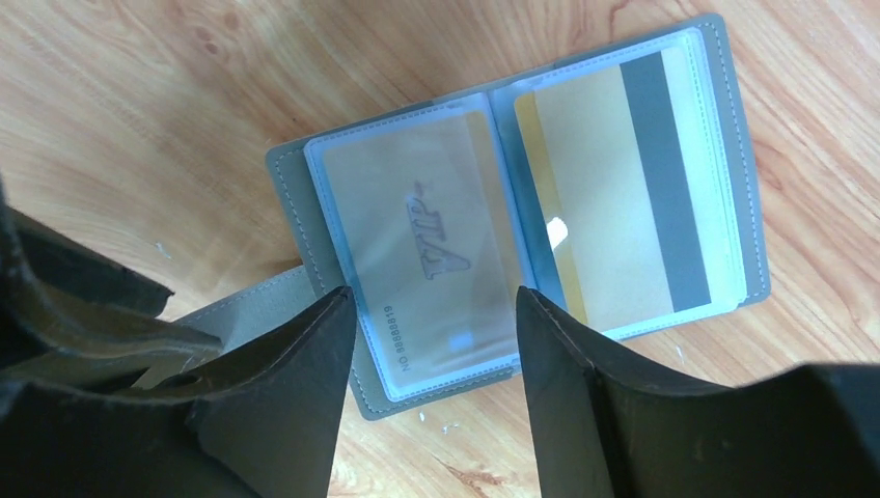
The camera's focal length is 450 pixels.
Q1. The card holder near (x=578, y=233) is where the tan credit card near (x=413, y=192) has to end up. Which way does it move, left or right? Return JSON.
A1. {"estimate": "right"}

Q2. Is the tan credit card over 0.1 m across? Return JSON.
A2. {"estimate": false}

